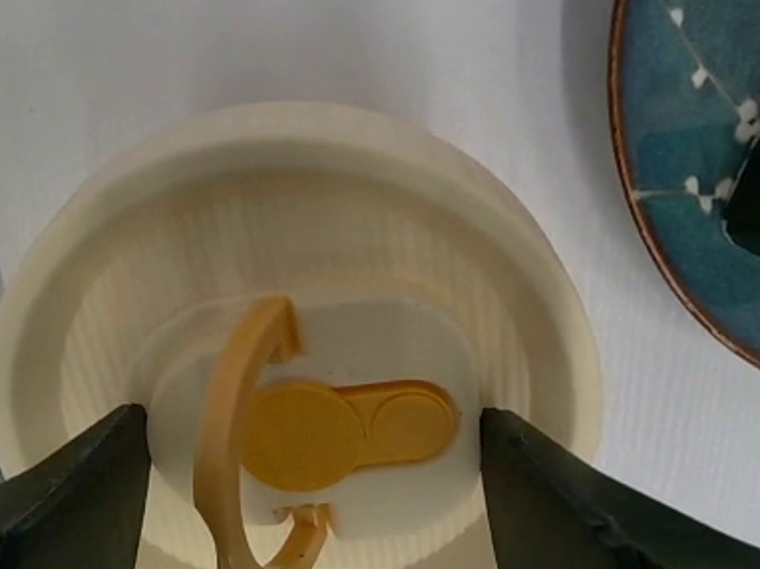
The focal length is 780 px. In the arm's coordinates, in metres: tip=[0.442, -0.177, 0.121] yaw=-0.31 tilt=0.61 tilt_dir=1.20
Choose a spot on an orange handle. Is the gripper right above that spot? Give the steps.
Orange handle: pixel (269, 339)
Spot straight below the gripper: (321, 432)
Error right in the picture ≈ -0.010 m
Error up in the picture ≈ 0.021 m
Picture right, in the arm's axes = (cos(yaw), sin(yaw)) = (cos(-0.31), sin(-0.31)) = (0.952, -0.305)
Picture up, in the arm's axes = (-sin(yaw), cos(yaw)) = (0.305, 0.952)
Move = error right × picture right + error up × picture up = -0.010 × (0.952, -0.305) + 0.021 × (0.305, 0.952) = (-0.003, 0.023) m
Goal = tip + move = (0.442, -0.177) + (-0.003, 0.023) = (0.439, -0.154) m
Distance to move = √((-0.003)² + 0.023²) = 0.023 m
Lined up (within 0.02 m)? 0.023 ≥ 0.02, so no
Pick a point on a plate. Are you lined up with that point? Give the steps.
Plate: pixel (723, 40)
Spot straight below the gripper: (321, 432)
Error right in the picture ≈ 0.119 m
Error up in the picture ≈ 0.083 m
Picture right, in the arm's axes = (cos(yaw), sin(yaw)) = (cos(-0.31), sin(-0.31)) = (0.952, -0.305)
Picture up, in the arm's axes = (-sin(yaw), cos(yaw)) = (0.305, 0.952)
Move = error right × picture right + error up × picture up = 0.119 × (0.952, -0.305) + 0.083 × (0.305, 0.952) = (0.139, 0.043) m
Goal = tip + move = (0.442, -0.177) + (0.139, 0.043) = (0.581, -0.134) m
Distance to move = √(0.139² + 0.043²) = 0.145 m
Lined up (within 0.02 m)? 0.145 ≥ 0.02, so no
